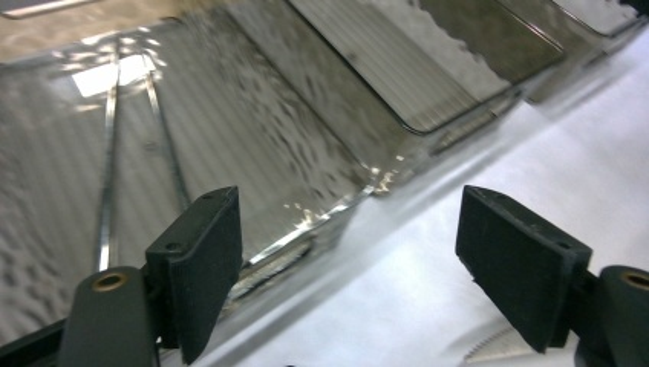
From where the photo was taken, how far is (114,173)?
21.8 centimetres

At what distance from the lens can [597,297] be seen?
6.3 cm

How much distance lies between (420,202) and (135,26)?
0.923 feet

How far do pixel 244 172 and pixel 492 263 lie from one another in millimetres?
178

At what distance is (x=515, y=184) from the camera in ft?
0.860

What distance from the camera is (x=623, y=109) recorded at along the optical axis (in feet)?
1.075

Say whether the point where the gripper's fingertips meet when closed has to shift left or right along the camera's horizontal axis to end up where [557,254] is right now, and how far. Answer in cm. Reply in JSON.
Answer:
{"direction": "right", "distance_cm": 3.7}

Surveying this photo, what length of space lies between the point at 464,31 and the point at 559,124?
0.410ft

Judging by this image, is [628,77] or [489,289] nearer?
[489,289]

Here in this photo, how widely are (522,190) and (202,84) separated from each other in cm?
26.8

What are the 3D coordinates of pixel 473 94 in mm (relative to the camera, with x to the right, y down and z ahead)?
(137, -82, 304)

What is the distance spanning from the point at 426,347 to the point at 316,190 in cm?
11.7

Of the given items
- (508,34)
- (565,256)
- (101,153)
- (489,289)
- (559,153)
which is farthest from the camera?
(559,153)

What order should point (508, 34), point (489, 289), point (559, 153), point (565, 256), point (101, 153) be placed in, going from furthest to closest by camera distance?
point (559, 153) > point (508, 34) > point (101, 153) > point (489, 289) > point (565, 256)

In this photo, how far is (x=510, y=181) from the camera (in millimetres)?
263

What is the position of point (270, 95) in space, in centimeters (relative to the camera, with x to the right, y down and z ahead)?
(-3.4, -5.5, 20.6)

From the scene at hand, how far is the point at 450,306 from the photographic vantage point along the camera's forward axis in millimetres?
207

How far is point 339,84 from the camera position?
207 millimetres

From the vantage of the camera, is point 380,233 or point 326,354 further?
point 380,233

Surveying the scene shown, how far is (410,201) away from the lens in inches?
9.51

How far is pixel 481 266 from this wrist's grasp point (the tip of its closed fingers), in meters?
0.043

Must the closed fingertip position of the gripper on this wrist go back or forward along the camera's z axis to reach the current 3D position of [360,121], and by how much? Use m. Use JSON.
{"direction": "forward", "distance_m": 0.093}

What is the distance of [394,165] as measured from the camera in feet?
0.665

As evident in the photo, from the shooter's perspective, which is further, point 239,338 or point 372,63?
point 372,63

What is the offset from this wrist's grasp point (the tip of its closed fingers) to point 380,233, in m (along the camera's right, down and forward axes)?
(0.028, 0.026, 0.112)

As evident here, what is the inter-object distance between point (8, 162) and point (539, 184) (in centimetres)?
38.0

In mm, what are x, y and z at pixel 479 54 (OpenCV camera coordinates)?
(132, -110, 281)
